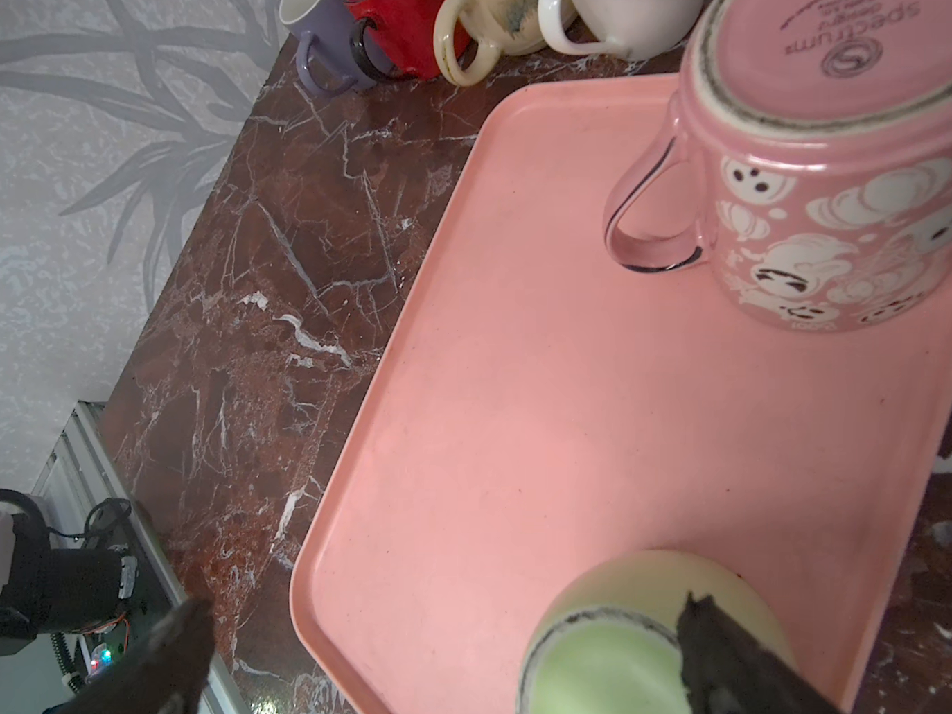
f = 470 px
If the wrist camera were aimed at the red mug @ column 382, row 1, which way should it pan to aim at the pink ghost-print mug @ column 880, row 57, left or right?
a) left b) right
b)
Cutting a strip off one side of this photo to lose the pink ghost-print mug @ column 880, row 57 but keep the red mug @ column 382, row 1, which side should I cut, right or left?
a) left b) right
b)
Which half of the picture (right or left) would you mask so that the white mug @ column 640, row 13 stays visible?
a) left b) right
a)
If this photo were cut into a left photo and a right photo, which one, left or right, would the white mug @ column 640, row 13 mostly fit into?
a) right b) left
a)
If the only one of the white mug @ column 640, row 13 and the pink ghost-print mug @ column 880, row 57 left unmoved is the one nearest the lens, is the white mug @ column 640, row 13 left unmoved?
a) no b) yes
a)
Suppose both were swapped for identical balls at the same spots. Which ball would appear larger, the pink ghost-print mug @ column 880, row 57 or the white mug @ column 640, row 13?
a) the white mug b) the pink ghost-print mug
b)
